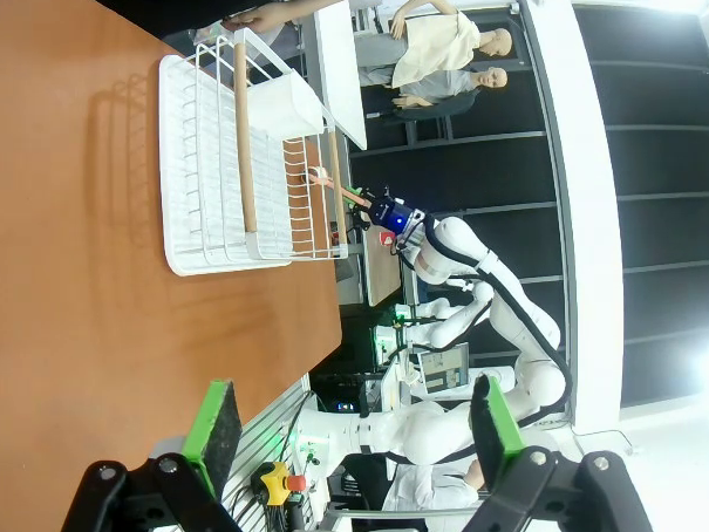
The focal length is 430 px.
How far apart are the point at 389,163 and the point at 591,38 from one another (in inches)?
87.79

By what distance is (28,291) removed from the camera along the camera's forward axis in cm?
28.4

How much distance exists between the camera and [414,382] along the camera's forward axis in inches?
106.22

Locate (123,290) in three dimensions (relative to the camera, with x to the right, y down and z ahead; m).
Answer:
(-0.249, 0.025, 0.413)

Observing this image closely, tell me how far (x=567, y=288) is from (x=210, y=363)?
3.33 m

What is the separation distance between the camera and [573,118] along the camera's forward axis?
9.916 ft

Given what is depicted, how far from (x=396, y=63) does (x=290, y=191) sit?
1.69 metres

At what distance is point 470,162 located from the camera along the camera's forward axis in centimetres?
342.3

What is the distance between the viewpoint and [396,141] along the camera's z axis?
139.13 inches

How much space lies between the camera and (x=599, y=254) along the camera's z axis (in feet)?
10.05

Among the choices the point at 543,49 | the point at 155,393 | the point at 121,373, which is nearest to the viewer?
the point at 121,373

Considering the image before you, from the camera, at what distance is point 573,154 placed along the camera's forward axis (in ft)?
10.01

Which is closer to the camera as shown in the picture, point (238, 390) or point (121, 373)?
point (121, 373)

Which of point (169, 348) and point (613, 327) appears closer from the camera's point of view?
point (169, 348)

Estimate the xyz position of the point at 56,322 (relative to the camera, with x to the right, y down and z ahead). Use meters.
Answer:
(-0.267, 0.050, 0.313)

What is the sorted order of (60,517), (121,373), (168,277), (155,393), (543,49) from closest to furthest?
(60,517)
(121,373)
(155,393)
(168,277)
(543,49)

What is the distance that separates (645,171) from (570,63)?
1.13 m

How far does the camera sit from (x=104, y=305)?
0.38 metres

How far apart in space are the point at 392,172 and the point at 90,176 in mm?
3335

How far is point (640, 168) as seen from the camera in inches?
119.01

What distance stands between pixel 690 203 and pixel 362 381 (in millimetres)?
3264

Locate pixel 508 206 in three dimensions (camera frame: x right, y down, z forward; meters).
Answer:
(1.283, -0.496, 3.376)

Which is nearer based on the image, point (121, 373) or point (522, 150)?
point (121, 373)
